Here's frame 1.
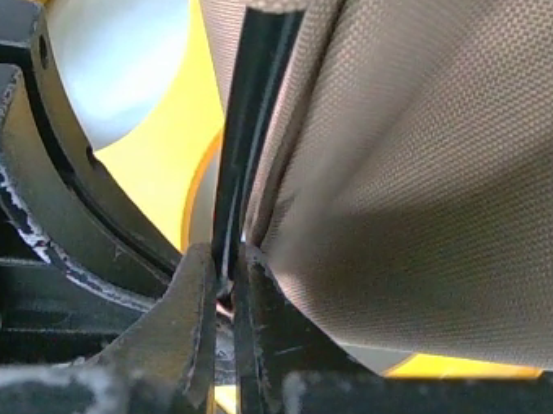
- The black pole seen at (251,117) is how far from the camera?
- 0.116 m.
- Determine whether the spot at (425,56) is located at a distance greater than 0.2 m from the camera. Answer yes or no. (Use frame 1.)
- no
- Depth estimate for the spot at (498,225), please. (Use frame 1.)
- Somewhere near 0.134 m.
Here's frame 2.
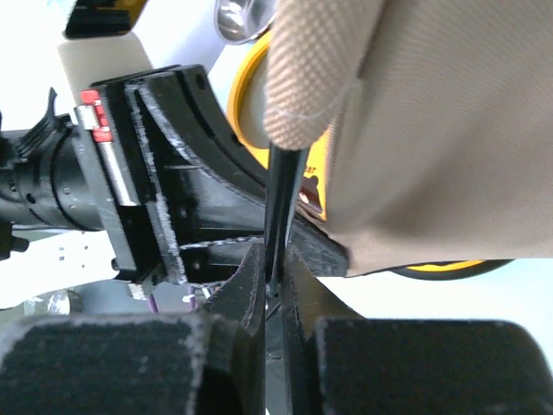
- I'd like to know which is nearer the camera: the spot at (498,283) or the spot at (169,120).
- The spot at (169,120) is closest.
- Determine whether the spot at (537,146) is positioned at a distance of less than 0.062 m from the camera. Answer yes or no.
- no
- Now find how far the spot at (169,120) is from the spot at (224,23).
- approx 0.399 m
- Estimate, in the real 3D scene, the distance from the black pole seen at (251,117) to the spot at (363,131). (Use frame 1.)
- Roughly 0.032 m in a straight line.
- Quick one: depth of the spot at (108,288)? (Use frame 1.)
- Roughly 0.150 m from the viewpoint.
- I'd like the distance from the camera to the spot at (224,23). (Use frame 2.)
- Somewhere near 0.484 m.
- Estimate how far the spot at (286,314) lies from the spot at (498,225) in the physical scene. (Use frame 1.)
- It's about 0.058 m.
